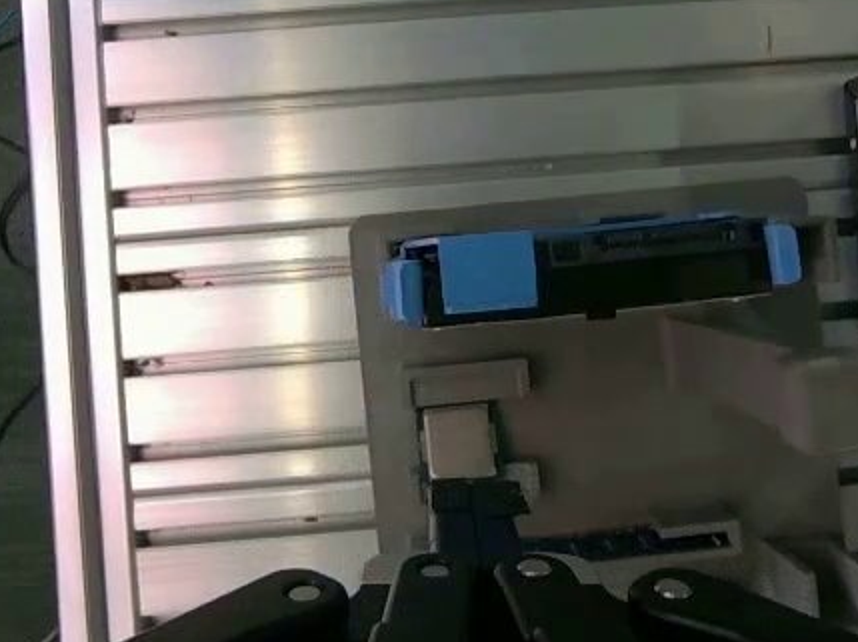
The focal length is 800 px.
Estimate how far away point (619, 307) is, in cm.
22.3
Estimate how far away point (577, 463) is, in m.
0.37
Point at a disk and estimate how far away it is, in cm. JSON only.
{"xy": [487, 273], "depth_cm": 21.7}
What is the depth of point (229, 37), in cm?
38.1
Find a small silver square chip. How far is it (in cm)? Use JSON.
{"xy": [457, 439], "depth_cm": 35.7}
